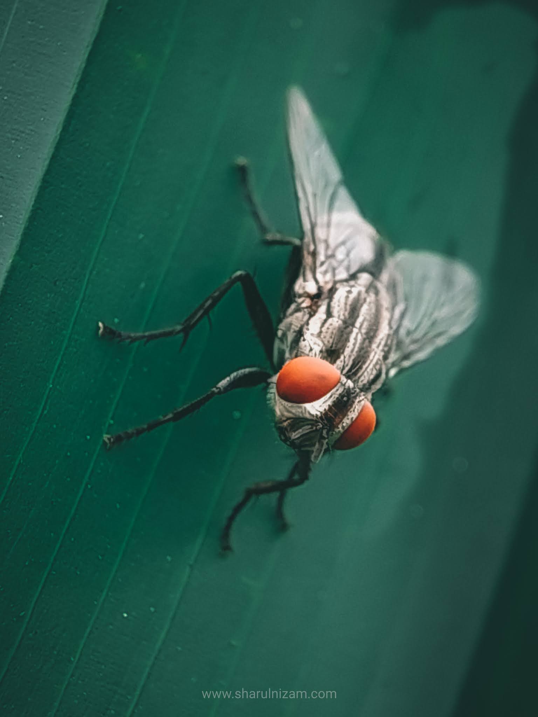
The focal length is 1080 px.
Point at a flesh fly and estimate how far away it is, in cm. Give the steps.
Pixel: (329, 317)
Opposite edges: (228, 546), (325, 138)
Span in the image = √((325 − 228)² + (546 − 138)²) = 419 px
Physical span ≈ 1.5 cm
Depth = focal length × physical span ÷ span in the image = 1080 × 1.5 ÷ 419 = 3.9 cm
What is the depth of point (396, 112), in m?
0.043
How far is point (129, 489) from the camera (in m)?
0.038
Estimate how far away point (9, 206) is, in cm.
3.3
